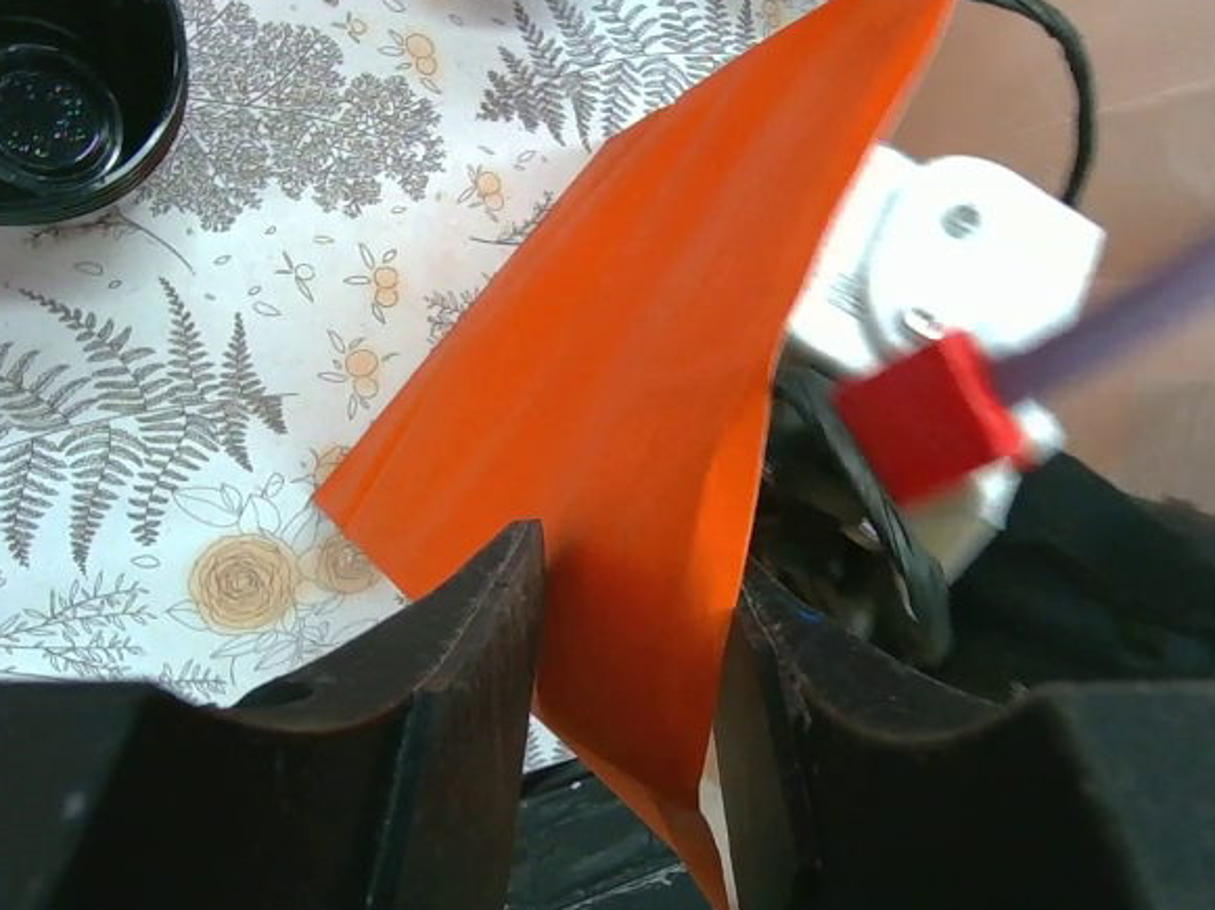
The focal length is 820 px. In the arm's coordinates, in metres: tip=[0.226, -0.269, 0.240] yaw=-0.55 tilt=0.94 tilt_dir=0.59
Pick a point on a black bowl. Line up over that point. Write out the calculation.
Black bowl: pixel (80, 21)
Going straight down, the gripper lands at: (366, 463)
Offset right in the picture ≈ -0.094 m
Offset up in the picture ≈ 0.142 m
Picture right, in the arm's axes = (cos(yaw), sin(yaw)) = (cos(-0.55), sin(-0.55)) = (0.853, -0.523)
Picture up, in the arm's axes = (-sin(yaw), cos(yaw)) = (0.523, 0.853)
Move = offset right · picture right + offset up · picture up = -0.094 · (0.853, -0.523) + 0.142 · (0.523, 0.853) = (-0.006, 0.170) m
Goal = tip + move = (0.226, -0.269) + (-0.006, 0.170) = (0.220, -0.099) m
Distance to move = √((-0.006)² + 0.170²) = 0.170 m
Lined up already (within 0.02 m)? 0.170 ≥ 0.02, so no
